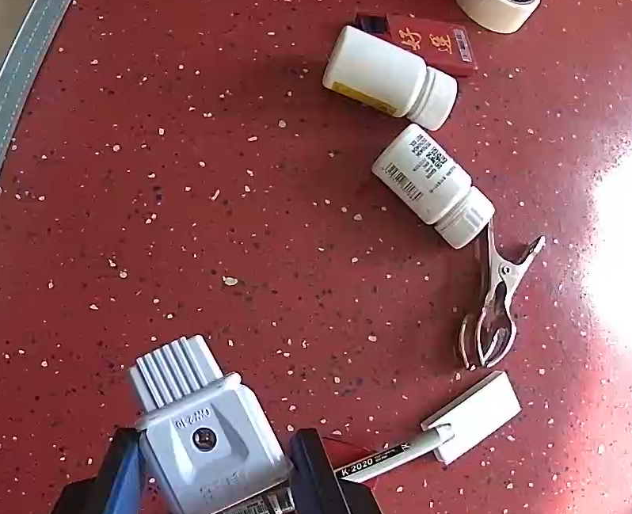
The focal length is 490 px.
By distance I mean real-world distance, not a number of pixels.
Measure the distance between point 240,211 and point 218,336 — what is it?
2.43 inches

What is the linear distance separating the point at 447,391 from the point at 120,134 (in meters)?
0.213

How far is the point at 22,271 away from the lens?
0.698ft

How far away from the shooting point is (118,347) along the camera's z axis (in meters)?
0.215

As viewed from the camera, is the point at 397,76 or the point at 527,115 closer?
the point at 397,76

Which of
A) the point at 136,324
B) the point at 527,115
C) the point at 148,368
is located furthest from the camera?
the point at 527,115

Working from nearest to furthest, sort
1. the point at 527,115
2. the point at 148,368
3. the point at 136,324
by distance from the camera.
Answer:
the point at 148,368
the point at 136,324
the point at 527,115

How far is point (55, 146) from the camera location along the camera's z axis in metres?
0.226

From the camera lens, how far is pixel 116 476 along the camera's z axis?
8.5 centimetres

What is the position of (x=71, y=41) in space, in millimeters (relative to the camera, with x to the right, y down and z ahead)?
(-135, -131, 241)

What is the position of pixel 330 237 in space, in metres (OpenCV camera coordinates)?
(0.007, -0.010, 0.241)

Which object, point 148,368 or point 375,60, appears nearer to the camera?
point 148,368

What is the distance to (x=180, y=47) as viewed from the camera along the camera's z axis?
0.249 m

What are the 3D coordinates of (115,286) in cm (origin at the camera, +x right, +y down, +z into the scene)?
(-9.6, 1.3, 22.0)

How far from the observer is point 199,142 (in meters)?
0.239

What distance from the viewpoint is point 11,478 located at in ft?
0.626

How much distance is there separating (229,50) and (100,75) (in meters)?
0.072

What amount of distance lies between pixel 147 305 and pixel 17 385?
0.079 meters

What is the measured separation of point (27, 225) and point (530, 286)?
10.65 inches

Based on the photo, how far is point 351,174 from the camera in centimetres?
24.9

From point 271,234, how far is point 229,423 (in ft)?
0.453

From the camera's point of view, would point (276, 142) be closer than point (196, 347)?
No

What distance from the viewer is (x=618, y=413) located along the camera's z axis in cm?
25.4
